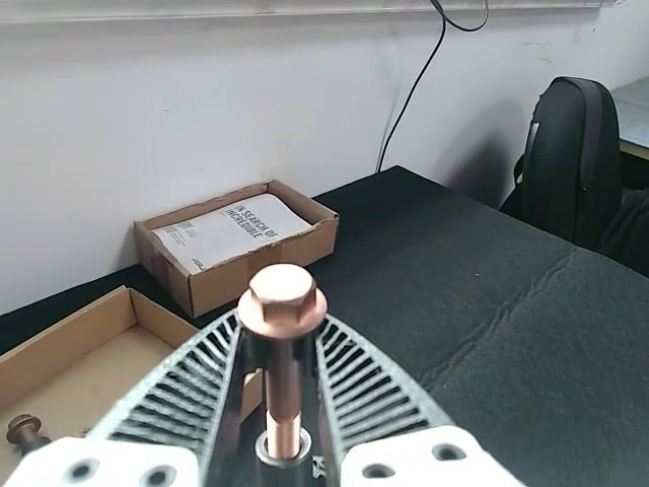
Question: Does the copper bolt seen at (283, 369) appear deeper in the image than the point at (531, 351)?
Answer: no

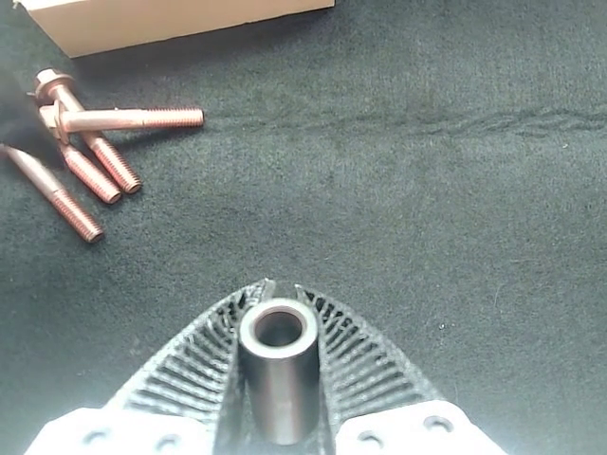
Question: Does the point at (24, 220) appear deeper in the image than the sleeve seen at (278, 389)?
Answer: yes

